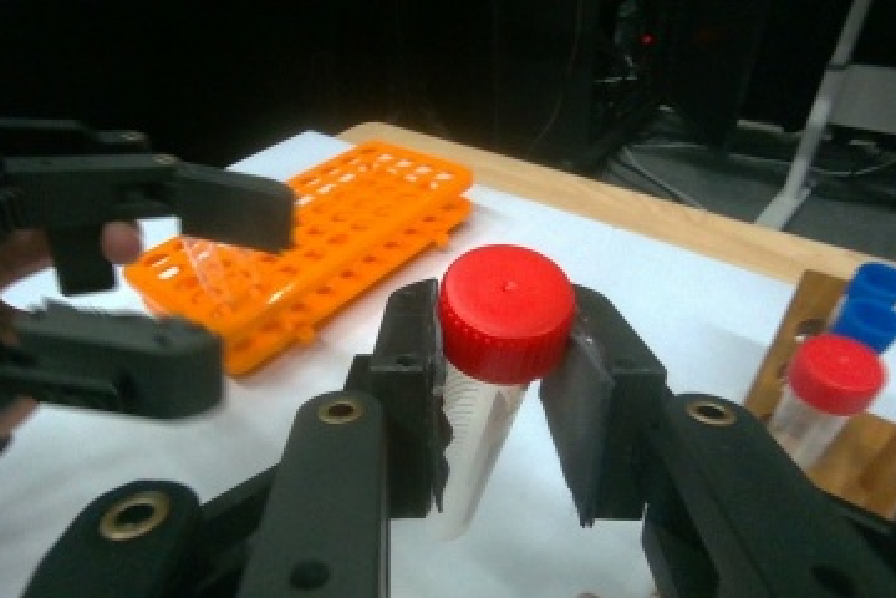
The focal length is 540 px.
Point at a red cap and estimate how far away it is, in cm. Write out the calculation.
Pixel: (835, 367)
Opposite edges: (814, 406), (857, 342)
Size in the image = sqrt((857 - 814)^2 + (406 - 342)^2) = 77 px
Physical size: about 2.2 cm
Distance = focal length * physical size / size in the image = 540 * 2.2 / 77 = 15.4 cm
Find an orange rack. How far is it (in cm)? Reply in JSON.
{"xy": [379, 208], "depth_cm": 40.0}
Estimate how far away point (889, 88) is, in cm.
128.4
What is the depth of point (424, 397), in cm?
7.3
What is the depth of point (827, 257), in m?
0.418
